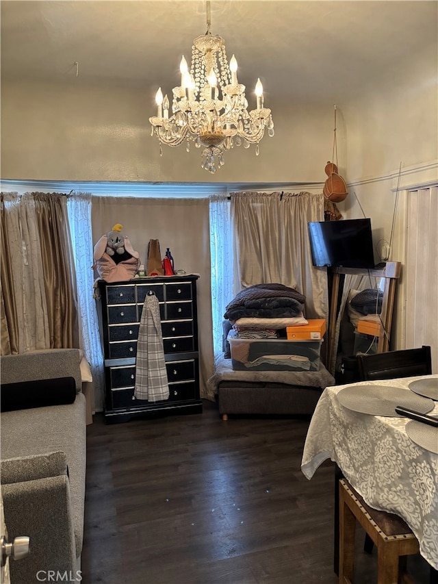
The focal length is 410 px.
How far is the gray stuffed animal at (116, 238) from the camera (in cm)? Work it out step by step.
Opposite edges: (117, 223), (118, 255)
Physical size ≈ 27.7 cm
Apparent size = √((118 − 117)² + (255 − 223)²) = 32 px
Distance = focal length × physical size / apparent size = 410 × 27.7 / 32 = 354.9 cm
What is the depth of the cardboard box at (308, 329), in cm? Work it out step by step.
Opposite edges: (286, 330), (326, 329)
Physical size ≈ 35.5 cm
Apparent size = √((326 − 286)² + (330 − 329)²) = 40 px
Distance = focal length × physical size / apparent size = 410 × 35.5 / 40 = 363.9 cm
